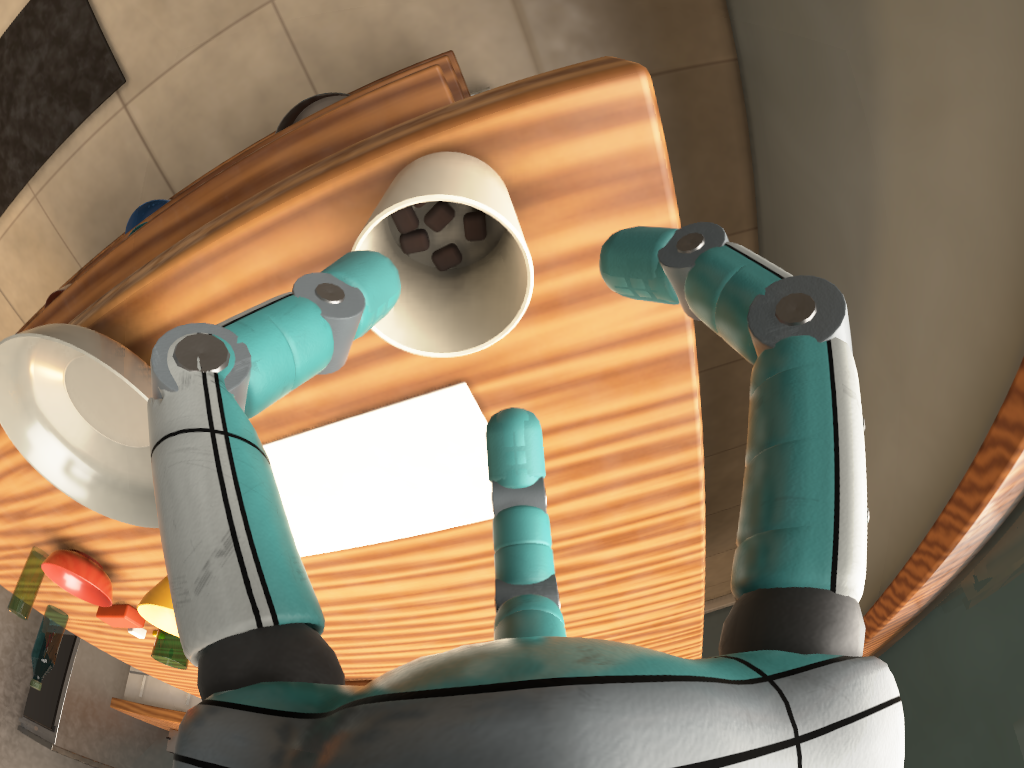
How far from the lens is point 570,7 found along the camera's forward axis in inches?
34.55

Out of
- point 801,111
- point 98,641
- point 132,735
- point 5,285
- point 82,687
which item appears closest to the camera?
point 801,111

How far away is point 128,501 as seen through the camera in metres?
0.390

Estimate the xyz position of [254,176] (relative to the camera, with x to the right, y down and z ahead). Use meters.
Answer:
(-0.330, -0.266, 0.536)

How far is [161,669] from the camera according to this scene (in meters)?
0.997

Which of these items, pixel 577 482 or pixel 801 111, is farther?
pixel 801 111

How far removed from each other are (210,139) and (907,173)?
4.893ft

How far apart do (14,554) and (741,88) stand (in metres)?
1.956

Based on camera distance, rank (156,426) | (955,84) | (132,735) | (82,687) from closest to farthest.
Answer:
(156,426) < (955,84) < (82,687) < (132,735)

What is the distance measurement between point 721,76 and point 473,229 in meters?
1.122

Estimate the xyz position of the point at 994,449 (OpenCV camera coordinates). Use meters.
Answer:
(0.585, 0.079, 0.391)

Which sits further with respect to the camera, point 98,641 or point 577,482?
point 98,641

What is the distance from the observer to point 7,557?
59.1cm

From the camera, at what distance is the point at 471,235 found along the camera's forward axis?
27.5cm

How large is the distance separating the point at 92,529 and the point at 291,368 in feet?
2.376

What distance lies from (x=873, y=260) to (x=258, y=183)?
1047 mm

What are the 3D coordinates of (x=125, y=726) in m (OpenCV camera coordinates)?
(-2.738, 2.426, 2.119)

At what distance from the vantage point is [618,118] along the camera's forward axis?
0.250 meters

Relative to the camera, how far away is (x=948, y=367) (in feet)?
1.978

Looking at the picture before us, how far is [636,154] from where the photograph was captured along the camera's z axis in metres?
0.265

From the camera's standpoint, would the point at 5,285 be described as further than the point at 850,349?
Yes

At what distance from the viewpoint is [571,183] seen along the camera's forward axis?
0.906 feet

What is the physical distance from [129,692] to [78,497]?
3.458 m
